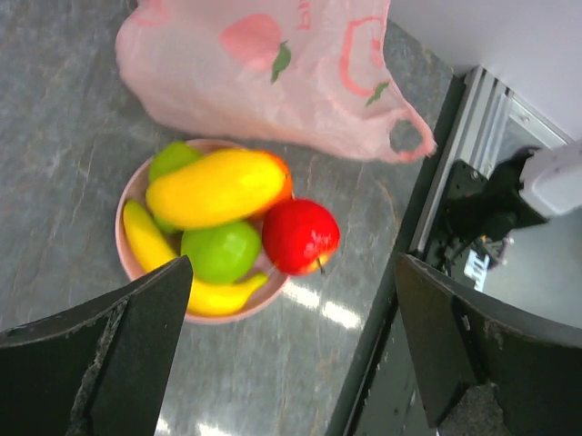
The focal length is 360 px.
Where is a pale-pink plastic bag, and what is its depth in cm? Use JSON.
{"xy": [289, 70], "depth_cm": 33.2}
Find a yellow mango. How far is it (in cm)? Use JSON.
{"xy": [227, 185], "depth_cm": 30.0}
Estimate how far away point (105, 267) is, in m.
0.36
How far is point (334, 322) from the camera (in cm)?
44.4
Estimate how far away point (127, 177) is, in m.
0.39
